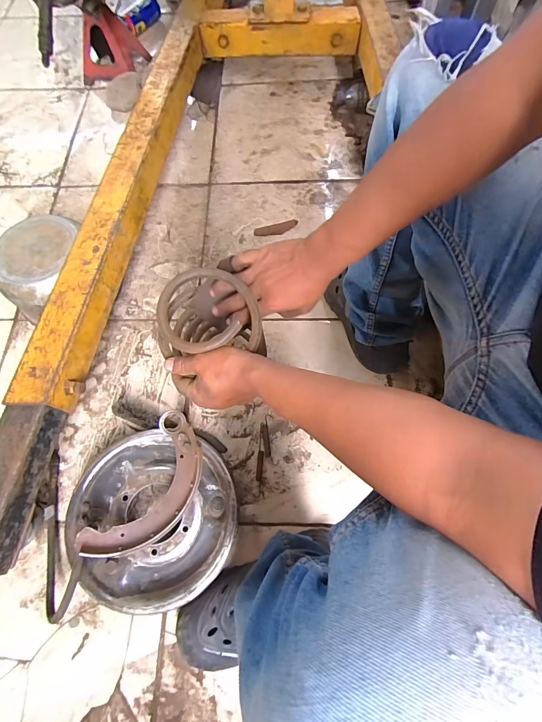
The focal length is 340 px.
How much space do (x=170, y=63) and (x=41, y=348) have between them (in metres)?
0.721

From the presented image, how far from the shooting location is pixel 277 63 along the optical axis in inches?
39.86

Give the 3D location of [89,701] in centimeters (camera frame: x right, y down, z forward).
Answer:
(-27.0, 50.7, 50.0)

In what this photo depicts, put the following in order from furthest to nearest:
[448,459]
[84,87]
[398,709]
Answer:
[84,87] → [448,459] → [398,709]

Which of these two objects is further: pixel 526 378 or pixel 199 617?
pixel 199 617

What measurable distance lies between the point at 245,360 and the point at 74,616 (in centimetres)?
52.8

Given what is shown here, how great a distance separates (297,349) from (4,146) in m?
0.981

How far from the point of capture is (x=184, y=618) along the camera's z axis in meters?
0.495

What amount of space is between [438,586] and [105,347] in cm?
70.7

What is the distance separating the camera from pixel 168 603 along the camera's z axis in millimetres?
507

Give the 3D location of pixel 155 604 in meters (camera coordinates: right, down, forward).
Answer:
(-0.173, 0.366, 0.505)

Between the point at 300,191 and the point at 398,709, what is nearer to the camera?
the point at 398,709

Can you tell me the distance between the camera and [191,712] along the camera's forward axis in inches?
19.57

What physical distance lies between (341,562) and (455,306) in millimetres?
304

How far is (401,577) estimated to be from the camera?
0.182 meters

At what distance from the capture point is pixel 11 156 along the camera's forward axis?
906 millimetres

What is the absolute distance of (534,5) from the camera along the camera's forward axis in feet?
2.774

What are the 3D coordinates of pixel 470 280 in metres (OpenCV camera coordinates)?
(0.210, -0.085, 0.355)

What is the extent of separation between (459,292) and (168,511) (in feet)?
1.663

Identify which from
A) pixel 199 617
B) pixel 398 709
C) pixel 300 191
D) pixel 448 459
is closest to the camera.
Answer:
pixel 398 709

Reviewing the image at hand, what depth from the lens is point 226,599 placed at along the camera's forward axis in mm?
493

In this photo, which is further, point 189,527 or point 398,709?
point 189,527

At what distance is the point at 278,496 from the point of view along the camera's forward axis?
600 mm
